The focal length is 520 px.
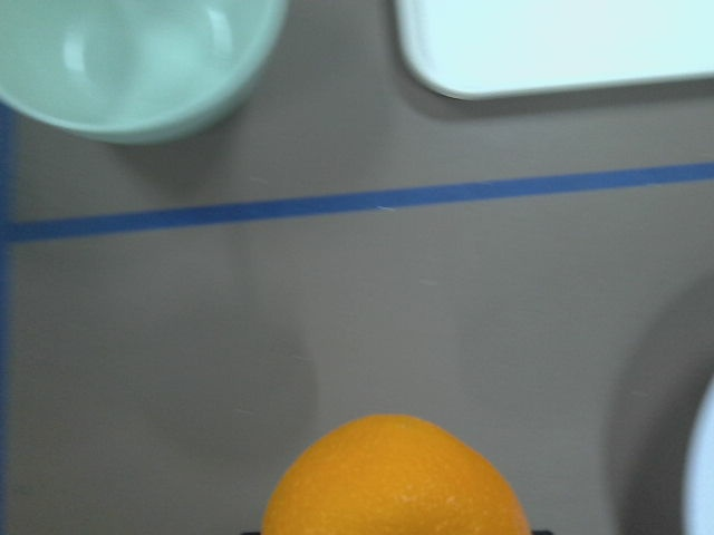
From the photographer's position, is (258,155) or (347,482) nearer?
(347,482)

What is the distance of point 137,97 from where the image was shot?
260 mm

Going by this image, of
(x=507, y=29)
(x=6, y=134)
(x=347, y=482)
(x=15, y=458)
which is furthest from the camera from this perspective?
(x=507, y=29)

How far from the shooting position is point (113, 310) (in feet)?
0.82

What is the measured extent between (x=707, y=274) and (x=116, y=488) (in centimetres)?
31.5

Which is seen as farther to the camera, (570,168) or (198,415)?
(570,168)

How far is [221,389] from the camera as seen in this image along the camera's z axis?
0.811 feet

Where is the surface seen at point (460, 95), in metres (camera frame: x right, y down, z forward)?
(0.056, -0.094, 0.279)

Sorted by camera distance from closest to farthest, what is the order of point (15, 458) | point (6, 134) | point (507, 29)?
point (15, 458)
point (6, 134)
point (507, 29)

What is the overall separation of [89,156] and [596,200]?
26.3cm

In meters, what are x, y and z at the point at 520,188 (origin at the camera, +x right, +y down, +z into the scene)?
(0.087, -0.043, 0.274)

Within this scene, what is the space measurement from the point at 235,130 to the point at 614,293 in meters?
0.21

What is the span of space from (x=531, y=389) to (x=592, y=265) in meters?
0.07

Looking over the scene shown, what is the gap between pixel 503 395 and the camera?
25.8 centimetres

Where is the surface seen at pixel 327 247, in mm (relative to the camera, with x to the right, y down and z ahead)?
(-15, -11, 261)

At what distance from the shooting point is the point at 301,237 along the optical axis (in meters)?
0.26

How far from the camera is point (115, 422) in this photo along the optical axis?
0.795 feet

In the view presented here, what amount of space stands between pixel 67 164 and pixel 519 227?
23.2 cm

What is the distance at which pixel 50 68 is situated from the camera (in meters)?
0.24

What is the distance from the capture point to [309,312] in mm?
256

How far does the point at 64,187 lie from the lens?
0.26 m

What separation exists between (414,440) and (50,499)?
185 millimetres
